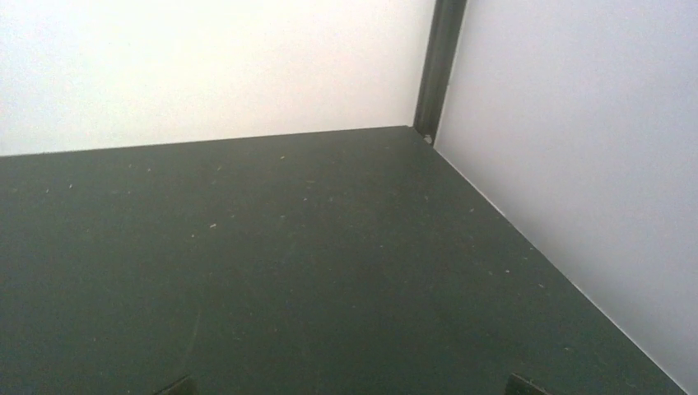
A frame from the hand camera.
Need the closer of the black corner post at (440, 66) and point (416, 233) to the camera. point (416, 233)
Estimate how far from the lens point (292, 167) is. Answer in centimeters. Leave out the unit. 41.2
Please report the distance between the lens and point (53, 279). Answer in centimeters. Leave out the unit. 25.7
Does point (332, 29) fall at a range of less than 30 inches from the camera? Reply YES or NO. YES
